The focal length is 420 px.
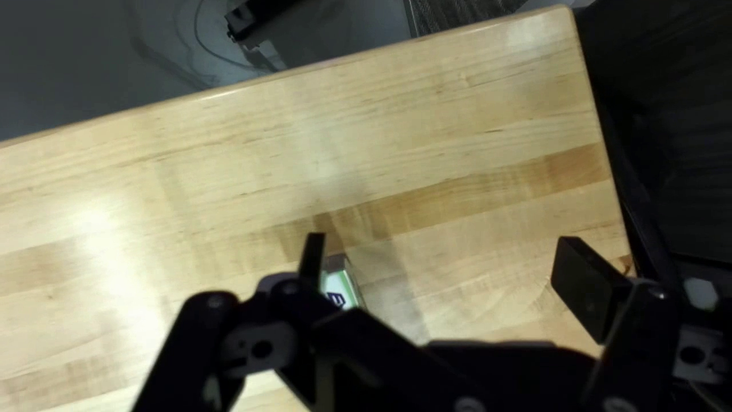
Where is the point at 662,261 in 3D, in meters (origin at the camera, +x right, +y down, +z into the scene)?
(0.354, 0.066, 0.502)

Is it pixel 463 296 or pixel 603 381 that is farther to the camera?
pixel 463 296

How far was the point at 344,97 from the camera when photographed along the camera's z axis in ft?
0.908

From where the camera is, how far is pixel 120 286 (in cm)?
27.7

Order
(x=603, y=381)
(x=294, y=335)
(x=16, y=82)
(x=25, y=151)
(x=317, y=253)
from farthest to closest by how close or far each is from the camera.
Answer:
1. (x=16, y=82)
2. (x=25, y=151)
3. (x=317, y=253)
4. (x=294, y=335)
5. (x=603, y=381)

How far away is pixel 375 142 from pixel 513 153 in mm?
93

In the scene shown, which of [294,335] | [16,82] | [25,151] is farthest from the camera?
[16,82]

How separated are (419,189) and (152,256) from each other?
18.2 cm

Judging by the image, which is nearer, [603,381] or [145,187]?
[603,381]

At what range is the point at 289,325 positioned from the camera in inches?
4.17

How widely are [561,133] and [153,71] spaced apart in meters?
1.333

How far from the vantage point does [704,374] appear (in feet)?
0.374

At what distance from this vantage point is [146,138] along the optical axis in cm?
27.4

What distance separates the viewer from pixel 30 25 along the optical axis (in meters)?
1.278

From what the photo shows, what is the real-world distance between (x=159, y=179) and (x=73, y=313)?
0.105m

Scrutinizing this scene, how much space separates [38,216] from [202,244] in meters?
0.108

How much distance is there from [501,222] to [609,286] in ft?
0.515

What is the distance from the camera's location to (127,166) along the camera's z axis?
27.4cm

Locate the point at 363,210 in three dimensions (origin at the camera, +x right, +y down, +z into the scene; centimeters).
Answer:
(-0.2, 0.3, 28.0)

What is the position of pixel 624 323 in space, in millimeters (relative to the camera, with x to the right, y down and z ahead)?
(58, 27, 95)

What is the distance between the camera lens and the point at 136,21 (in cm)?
128.3

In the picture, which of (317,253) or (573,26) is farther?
(573,26)

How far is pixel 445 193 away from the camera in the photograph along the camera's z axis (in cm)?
28.1
